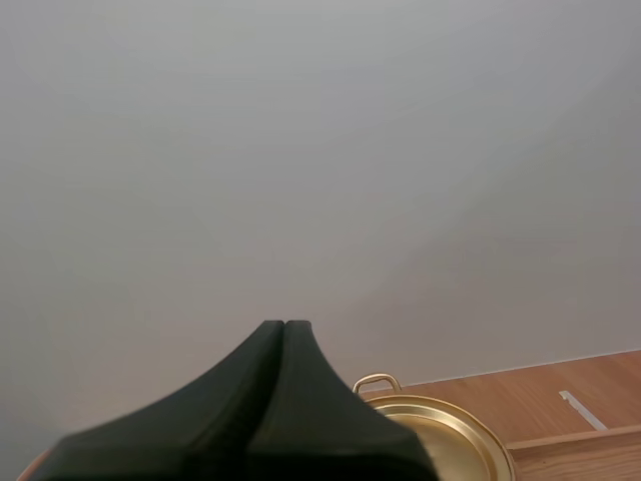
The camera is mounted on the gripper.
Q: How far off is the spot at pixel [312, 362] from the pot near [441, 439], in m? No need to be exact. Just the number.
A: 0.30
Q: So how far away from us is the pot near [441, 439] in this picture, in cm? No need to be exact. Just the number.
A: 34
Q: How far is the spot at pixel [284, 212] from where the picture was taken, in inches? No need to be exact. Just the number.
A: 18
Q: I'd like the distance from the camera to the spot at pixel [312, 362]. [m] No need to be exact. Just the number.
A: 0.09
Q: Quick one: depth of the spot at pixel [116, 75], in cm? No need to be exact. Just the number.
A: 40
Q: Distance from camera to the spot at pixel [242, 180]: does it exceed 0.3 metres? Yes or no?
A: yes
